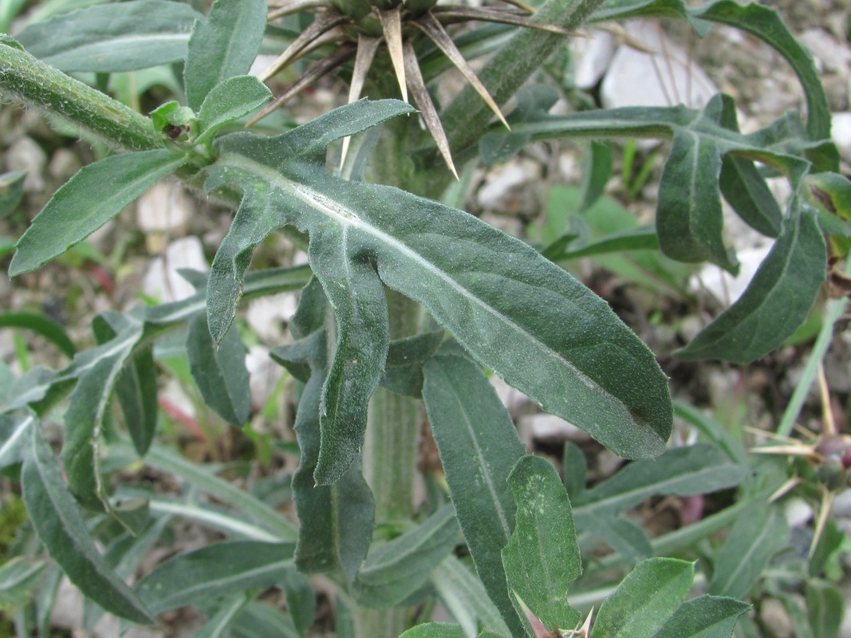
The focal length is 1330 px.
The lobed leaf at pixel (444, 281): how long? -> 6.8 cm.
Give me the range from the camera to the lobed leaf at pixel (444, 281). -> Around 17.7 cm.
